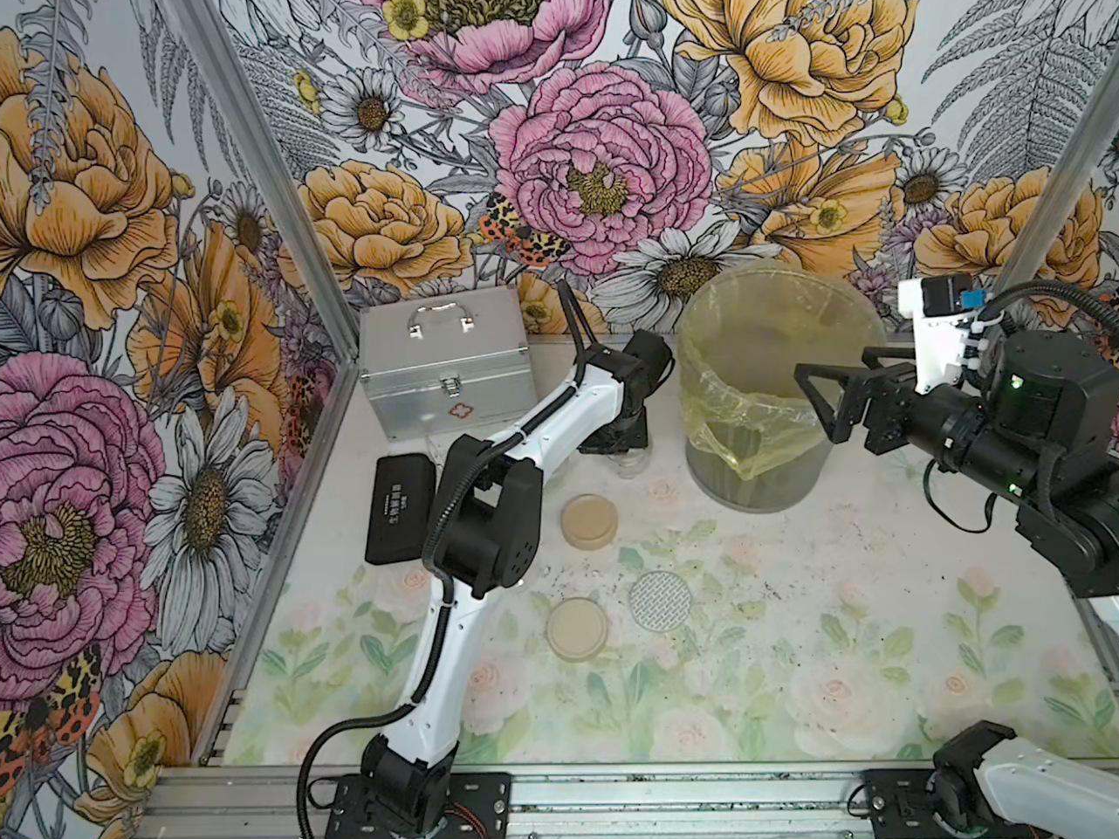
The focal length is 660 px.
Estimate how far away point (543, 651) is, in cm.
87.0
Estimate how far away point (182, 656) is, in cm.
81.7
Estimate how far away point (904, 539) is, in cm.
97.0
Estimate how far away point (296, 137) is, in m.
0.971
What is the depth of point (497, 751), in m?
0.795
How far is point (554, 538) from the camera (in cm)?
97.6
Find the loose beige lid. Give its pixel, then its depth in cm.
(588, 522), 98.7 cm
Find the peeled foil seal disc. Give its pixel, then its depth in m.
(660, 600), 0.904 m
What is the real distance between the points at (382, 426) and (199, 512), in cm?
27.7
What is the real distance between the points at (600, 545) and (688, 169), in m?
0.582
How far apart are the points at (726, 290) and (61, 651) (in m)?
0.840
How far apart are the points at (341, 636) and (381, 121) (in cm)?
71.9
